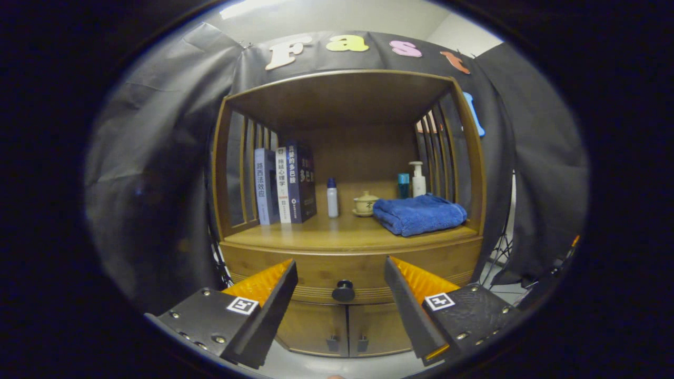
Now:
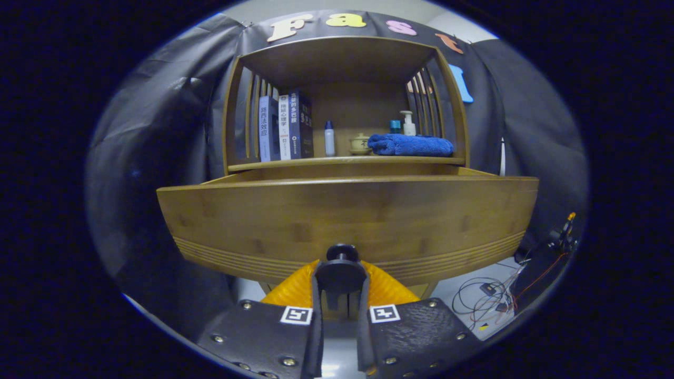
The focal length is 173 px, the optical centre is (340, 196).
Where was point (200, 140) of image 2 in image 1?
[200, 186]
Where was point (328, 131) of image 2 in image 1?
[331, 191]
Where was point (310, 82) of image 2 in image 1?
[311, 127]
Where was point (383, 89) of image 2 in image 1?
[390, 133]
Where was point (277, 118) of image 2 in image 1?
[275, 175]
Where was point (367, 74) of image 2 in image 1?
[372, 117]
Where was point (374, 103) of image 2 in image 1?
[380, 151]
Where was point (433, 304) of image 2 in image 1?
on the gripper
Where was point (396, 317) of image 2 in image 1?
on the gripper
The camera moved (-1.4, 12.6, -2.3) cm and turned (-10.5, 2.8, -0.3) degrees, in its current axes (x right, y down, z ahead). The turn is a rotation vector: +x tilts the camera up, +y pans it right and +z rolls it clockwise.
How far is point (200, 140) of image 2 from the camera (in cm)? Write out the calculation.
In image 1: (200, 186)
Lens distortion: too large to triangulate
Estimated depth: about 49.7 cm
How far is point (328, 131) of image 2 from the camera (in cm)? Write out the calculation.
In image 1: (331, 191)
Lens distortion: too large to triangulate
Estimated depth: about 53.2 cm
